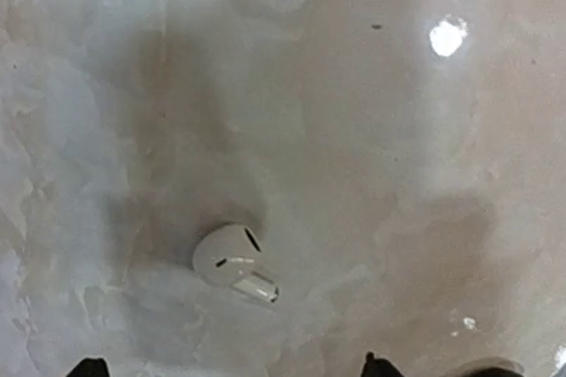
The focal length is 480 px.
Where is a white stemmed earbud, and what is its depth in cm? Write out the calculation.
Position in the image: (225, 258)
Edges: (232, 286), (251, 230)
Span in pixels = sqrt((251 - 232)^2 + (286 - 230)^2) = 59 px
True span: about 1.6 cm
Distance = focal length * true span / span in pixels = 480 * 1.6 / 59 = 13.0 cm
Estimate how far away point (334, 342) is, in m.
0.152
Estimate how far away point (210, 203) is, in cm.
12.6
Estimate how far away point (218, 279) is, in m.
0.126
